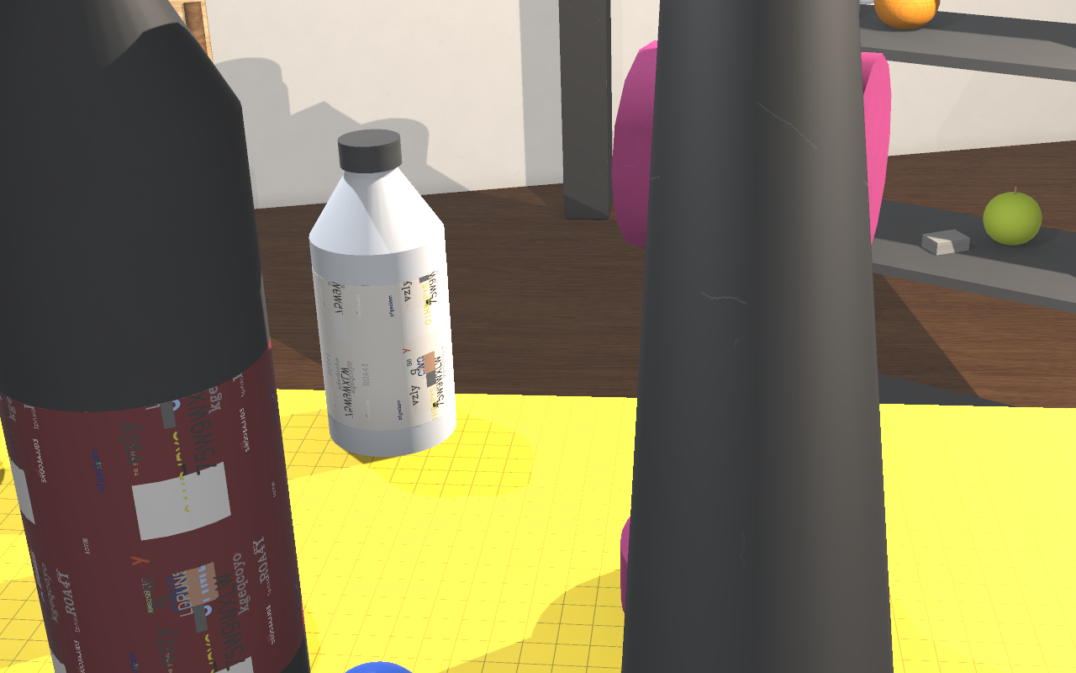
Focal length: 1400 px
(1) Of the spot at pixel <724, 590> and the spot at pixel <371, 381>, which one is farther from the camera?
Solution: spot at pixel <371, 381>
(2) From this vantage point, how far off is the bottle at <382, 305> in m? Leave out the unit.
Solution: 0.673
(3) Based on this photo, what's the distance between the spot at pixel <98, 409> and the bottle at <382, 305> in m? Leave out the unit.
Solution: 0.264
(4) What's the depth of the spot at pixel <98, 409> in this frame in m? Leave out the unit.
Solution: 0.418
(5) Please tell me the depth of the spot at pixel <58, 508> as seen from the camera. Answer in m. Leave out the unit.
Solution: 0.436
